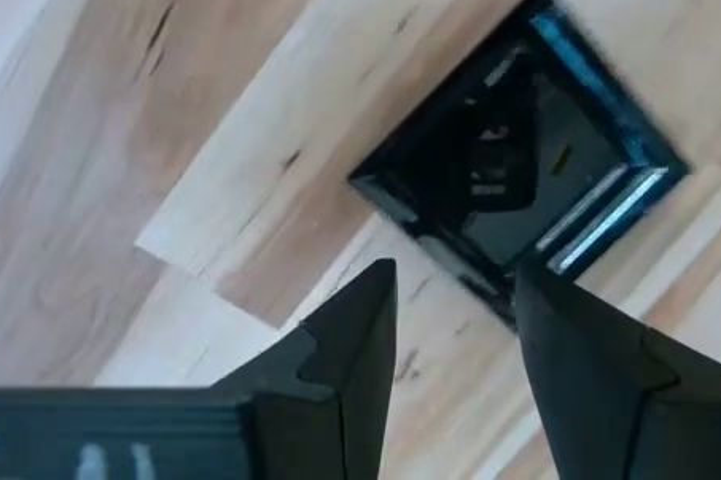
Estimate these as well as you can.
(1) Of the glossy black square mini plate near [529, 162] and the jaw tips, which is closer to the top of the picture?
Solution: the glossy black square mini plate near [529, 162]
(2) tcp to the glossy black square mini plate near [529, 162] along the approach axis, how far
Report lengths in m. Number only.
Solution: 0.020
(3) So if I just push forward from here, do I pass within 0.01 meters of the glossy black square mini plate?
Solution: no
